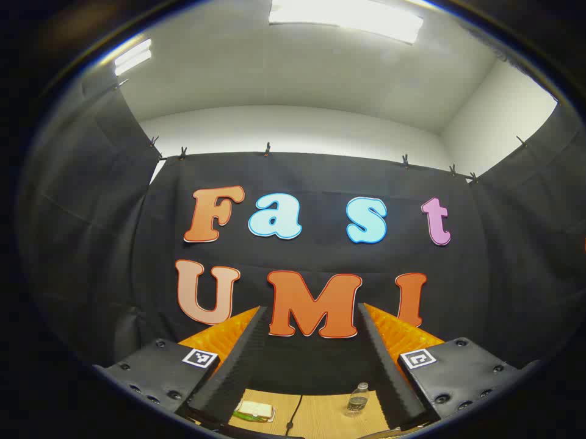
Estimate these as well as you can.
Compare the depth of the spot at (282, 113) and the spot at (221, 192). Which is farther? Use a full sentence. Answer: Comparing how far the spot at (282, 113) and the spot at (221, 192) are from the camera, the farther is the spot at (282, 113).
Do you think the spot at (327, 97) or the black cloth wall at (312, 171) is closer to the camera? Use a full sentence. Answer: Of the spot at (327, 97) and the black cloth wall at (312, 171), the camera is closer to the black cloth wall at (312, 171).
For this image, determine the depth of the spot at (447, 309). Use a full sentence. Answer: The distance between the lens and the spot at (447, 309) is 0.476 meters.
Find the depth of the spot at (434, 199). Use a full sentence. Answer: From the lens, the spot at (434, 199) is about 0.567 meters away.
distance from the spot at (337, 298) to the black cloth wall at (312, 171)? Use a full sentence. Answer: The Euclidean distance from the spot at (337, 298) to the black cloth wall at (312, 171) measures 0.480 meters.
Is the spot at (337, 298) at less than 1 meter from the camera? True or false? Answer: True.
